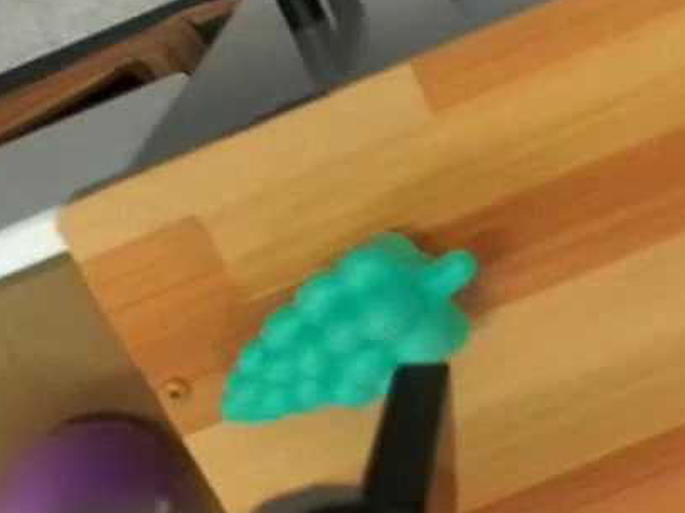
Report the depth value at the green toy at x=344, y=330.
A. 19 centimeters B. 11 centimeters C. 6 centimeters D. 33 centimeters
D
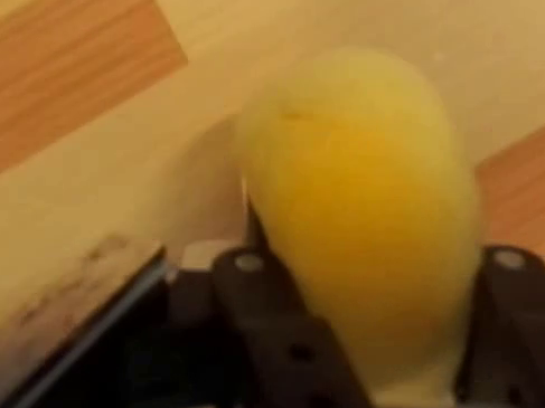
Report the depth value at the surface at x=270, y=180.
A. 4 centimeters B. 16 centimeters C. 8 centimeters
B
